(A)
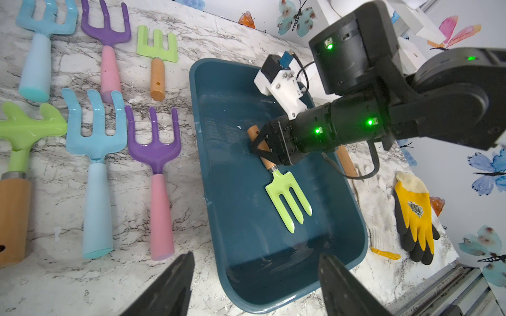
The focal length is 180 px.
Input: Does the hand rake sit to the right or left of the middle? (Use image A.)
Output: left
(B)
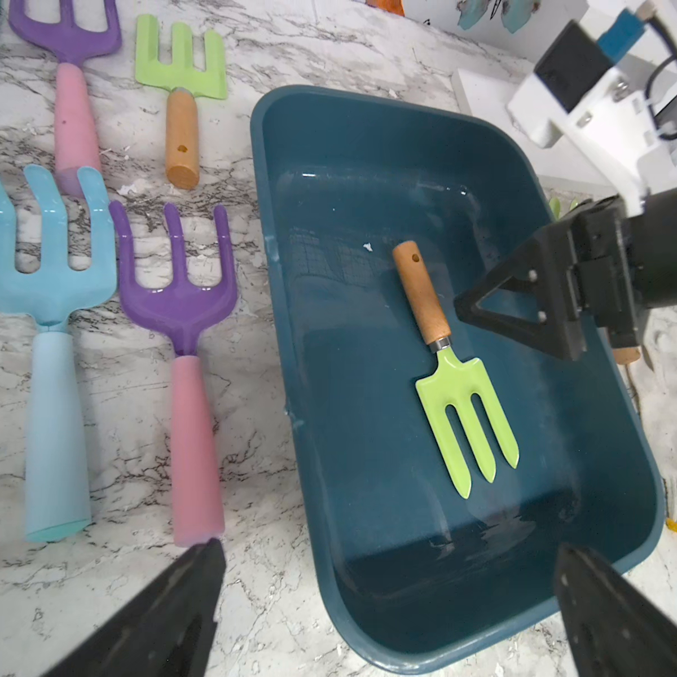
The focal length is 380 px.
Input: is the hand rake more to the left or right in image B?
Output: right
